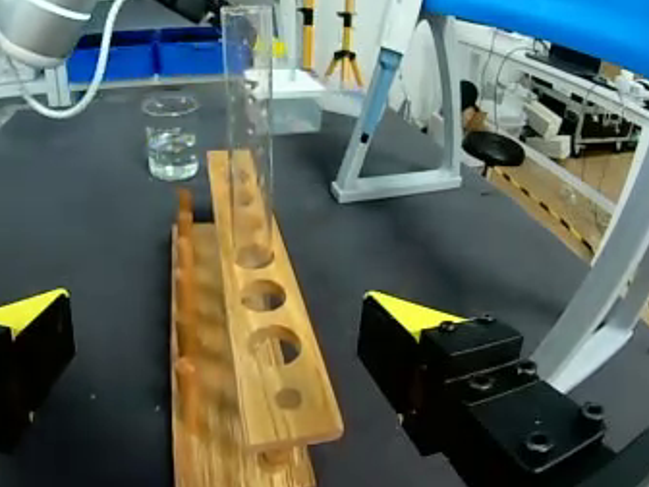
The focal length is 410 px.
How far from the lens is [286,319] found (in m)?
0.177

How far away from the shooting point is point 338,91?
2.239 ft

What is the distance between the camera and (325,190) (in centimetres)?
45.1

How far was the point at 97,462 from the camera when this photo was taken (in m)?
0.177

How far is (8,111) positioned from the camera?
5.281 feet

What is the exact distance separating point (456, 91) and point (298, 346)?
352 mm

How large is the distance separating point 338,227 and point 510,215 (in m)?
0.207

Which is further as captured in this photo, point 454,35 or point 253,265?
point 454,35

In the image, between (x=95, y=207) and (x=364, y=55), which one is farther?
(x=364, y=55)

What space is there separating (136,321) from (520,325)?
293mm

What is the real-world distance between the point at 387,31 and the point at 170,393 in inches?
12.82

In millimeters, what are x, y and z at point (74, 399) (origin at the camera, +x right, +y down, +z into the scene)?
(-142, 104, 204)

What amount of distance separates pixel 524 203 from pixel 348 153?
2025 mm

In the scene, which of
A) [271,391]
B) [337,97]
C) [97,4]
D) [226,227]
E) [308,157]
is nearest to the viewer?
[271,391]

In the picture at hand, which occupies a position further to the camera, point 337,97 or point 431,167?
point 337,97

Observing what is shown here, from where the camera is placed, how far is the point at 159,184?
42.4 centimetres

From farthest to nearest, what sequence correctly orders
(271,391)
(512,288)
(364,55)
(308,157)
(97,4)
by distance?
(364,55) → (97,4) → (308,157) → (512,288) → (271,391)

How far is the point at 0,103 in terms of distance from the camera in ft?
5.423

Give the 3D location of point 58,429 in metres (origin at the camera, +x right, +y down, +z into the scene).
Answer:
(-0.141, 0.119, 0.184)

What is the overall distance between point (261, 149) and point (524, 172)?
2689 mm

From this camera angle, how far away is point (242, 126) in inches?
6.36

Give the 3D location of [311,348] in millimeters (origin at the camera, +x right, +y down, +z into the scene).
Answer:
(-4, 44, 166)

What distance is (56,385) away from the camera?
20.6 cm
